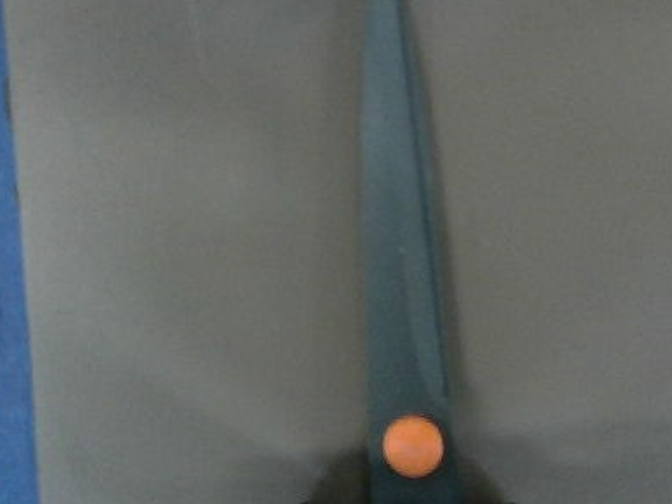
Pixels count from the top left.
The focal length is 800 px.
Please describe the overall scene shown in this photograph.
A pair of closed scissors with dark blades and an orange pivot lies on a plain greyish-brown surface. The blades point towards the top of the image, and a strip of blue runs along the left edge. The picture is slightly blurred and dimly lit.
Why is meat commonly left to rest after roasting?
Resting allows the juices to redistribute, so that the meat remains moist when it is carved.
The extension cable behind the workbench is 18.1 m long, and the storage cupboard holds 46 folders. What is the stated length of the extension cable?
18.1 m
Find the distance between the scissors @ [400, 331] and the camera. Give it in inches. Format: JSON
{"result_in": 5.5}
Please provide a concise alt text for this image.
Close view of dark-bladed scissors with an orange pivot resting on a greyish-brown surface.
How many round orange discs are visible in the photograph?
There is one round orange disc visible.
